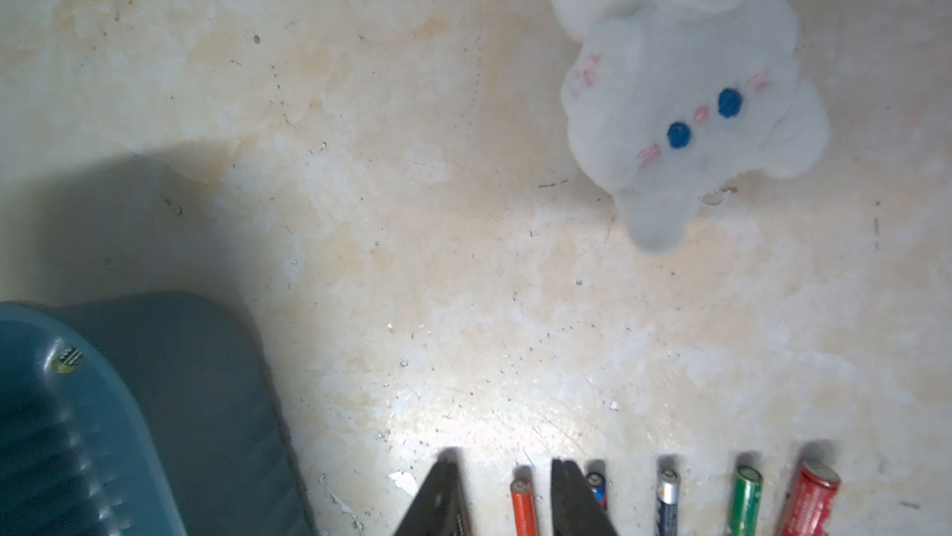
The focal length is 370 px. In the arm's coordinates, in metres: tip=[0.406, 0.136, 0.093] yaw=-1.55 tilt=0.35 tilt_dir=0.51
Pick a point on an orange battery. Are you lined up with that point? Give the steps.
Orange battery: pixel (524, 522)
Going straight down, the gripper lands at: (525, 361)
Error right in the picture ≈ 0.002 m
Error up in the picture ≈ -0.072 m
Picture right, in the arm's axes = (cos(yaw), sin(yaw)) = (cos(-1.55), sin(-1.55)) = (0.021, -1.000)
Picture up, in the arm's axes = (-sin(yaw), cos(yaw)) = (1.000, 0.021)
Move = error right * picture right + error up * picture up = 0.002 * (0.021, -1.000) + (-0.072) * (1.000, 0.021) = (-0.072, -0.004) m
Goal = tip + move = (0.406, 0.136) + (-0.072, -0.004) = (0.334, 0.132) m
Distance to move = sqrt((-0.072)^2 + (-0.004)^2) = 0.072 m
Lined up (within 0.02 m)? 0.072 >= 0.02, so no
